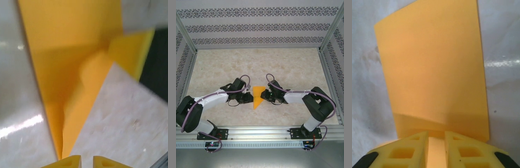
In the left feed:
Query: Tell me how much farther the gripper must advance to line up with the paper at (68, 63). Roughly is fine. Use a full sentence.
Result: Moving straight along its axis, the tool tip reaches the level of the paper at (68, 63) after 0.07 m.
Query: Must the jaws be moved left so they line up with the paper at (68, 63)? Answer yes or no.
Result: yes
